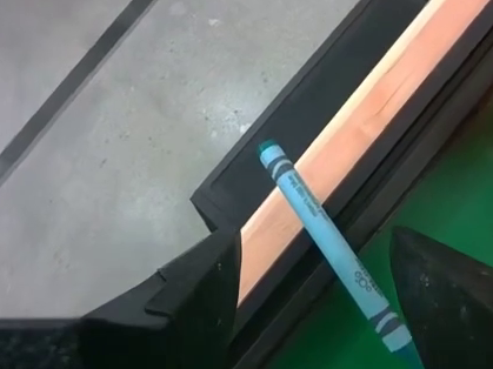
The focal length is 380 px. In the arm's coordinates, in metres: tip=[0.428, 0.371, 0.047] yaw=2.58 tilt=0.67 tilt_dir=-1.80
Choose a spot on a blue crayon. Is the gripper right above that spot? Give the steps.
Blue crayon: at (326, 242)
Where the gripper would land: (327, 246)
Error right in the image ≈ -0.001 m
Error up in the image ≈ 0.001 m
Image right, in the arm's axes = (cos(yaw), sin(yaw)) = (cos(2.58), sin(2.58)) = (-0.846, 0.533)
Image up, in the arm's axes = (-sin(yaw), cos(yaw)) = (-0.533, -0.846)
Move = error right × image right + error up × image up = -0.001 × (-0.846, 0.533) + 0.001 × (-0.533, -0.846) = (0.000, -0.001) m
Target = tip + move = (0.428, 0.371) + (0.000, -0.001) = (0.428, 0.370) m
Distance to move = √(0.000² + (-0.001)²) = 0.001 m
Lined up (within 0.02 m)? 0.001 < 0.02, so yes
